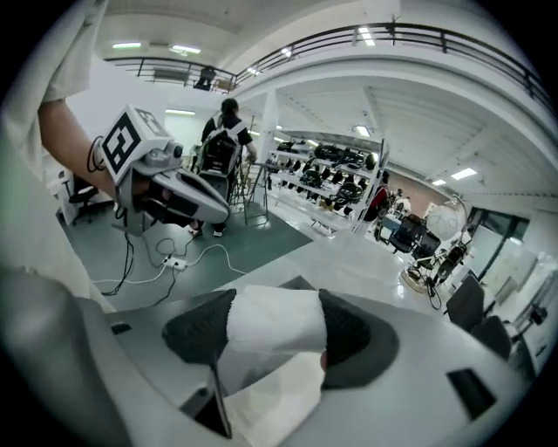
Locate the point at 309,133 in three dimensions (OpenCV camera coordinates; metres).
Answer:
(0.481, -1.445, 1.749)

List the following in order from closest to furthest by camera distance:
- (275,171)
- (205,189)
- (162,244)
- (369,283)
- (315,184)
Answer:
(205,189) → (369,283) → (162,244) → (315,184) → (275,171)

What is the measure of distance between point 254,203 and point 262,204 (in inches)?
7.93

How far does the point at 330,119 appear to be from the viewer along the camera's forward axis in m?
2.829

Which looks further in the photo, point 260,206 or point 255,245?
point 260,206

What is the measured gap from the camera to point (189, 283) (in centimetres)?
95.2

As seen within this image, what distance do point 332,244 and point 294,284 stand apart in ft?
1.157

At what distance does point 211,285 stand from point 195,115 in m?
5.122

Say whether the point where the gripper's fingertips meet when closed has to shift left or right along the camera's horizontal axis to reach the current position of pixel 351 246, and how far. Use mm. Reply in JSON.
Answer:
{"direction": "right", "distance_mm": 368}

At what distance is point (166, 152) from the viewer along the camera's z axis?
13.2 centimetres

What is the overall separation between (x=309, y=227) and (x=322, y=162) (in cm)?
136.2

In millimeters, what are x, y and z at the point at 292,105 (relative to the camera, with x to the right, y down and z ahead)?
(362, -2988, 2545)

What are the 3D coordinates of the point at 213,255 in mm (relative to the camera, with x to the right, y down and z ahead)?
(-681, 295, 1300)

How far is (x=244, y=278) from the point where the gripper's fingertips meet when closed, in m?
0.237

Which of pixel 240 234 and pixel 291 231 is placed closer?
pixel 240 234

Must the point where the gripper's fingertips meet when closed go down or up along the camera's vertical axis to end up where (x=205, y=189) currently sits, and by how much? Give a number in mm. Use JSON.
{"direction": "up", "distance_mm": 108}

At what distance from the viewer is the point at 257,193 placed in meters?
2.745

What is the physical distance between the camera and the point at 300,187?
102.94 inches

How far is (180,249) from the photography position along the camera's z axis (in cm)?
123.1

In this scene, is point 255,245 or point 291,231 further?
point 291,231

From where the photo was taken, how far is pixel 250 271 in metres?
1.253

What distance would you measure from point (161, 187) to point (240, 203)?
102.61 inches

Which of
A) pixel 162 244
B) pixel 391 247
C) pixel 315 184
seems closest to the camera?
pixel 162 244

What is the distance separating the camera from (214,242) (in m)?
1.478

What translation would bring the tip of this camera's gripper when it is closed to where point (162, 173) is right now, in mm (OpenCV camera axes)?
(-135, -120, 20)

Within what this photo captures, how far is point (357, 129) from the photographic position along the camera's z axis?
7.476 ft

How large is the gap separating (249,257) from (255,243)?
271 mm
